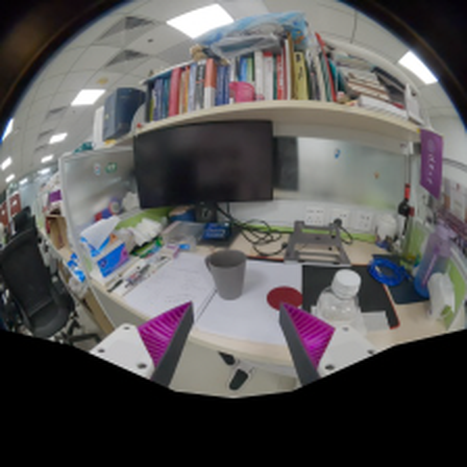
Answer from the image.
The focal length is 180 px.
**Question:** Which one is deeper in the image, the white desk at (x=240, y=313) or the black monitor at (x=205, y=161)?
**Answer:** That would be the black monitor.

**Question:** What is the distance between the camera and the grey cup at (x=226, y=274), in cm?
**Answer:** Somewhere near 36.8 cm.

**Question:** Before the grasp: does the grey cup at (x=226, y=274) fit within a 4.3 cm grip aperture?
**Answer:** nope

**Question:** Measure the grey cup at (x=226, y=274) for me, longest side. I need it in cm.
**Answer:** My estimate is 12.0 cm.

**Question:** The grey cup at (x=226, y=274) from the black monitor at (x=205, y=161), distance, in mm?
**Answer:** Roughly 450 mm.

